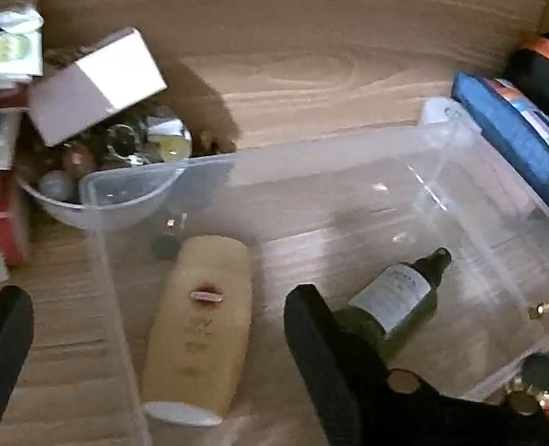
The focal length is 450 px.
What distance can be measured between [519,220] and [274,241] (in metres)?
0.24

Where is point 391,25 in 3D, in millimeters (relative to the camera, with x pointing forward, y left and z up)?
(342, -106, 159)

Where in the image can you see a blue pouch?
[524, 138]

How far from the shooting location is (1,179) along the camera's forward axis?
199 millimetres

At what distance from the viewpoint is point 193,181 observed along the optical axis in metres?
0.23

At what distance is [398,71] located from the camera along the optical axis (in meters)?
0.38

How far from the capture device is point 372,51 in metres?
0.35

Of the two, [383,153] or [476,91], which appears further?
[476,91]

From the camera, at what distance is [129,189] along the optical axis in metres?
0.22

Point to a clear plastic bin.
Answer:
(517, 211)

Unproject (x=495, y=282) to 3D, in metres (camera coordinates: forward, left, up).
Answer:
(0.306, -0.169, -0.047)

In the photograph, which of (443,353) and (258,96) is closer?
(443,353)

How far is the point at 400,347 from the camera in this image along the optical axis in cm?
21.9

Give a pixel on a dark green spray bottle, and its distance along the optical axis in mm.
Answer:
(397, 301), 222 mm

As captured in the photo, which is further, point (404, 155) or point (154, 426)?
point (404, 155)

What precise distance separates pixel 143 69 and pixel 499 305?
0.28 meters

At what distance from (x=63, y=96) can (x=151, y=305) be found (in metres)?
0.12

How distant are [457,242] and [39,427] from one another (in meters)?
0.30

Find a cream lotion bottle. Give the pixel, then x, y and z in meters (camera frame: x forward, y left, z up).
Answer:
(201, 327), at (0.209, 0.033, -0.050)

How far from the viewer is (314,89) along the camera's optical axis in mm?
358

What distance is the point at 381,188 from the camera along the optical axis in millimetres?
313
